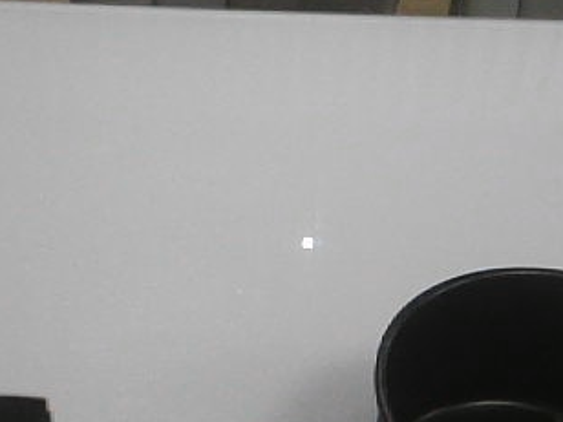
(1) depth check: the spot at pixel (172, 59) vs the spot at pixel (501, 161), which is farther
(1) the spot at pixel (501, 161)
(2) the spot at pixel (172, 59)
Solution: (2)
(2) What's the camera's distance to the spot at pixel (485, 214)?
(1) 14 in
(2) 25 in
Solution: (2)
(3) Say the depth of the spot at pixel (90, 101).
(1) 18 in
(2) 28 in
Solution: (2)
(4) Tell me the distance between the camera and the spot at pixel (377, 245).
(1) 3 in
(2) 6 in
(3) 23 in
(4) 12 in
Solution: (3)
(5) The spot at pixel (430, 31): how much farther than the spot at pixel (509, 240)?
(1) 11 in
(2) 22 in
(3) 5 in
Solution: (1)
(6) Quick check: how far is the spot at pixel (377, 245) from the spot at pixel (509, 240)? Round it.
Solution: 4 in
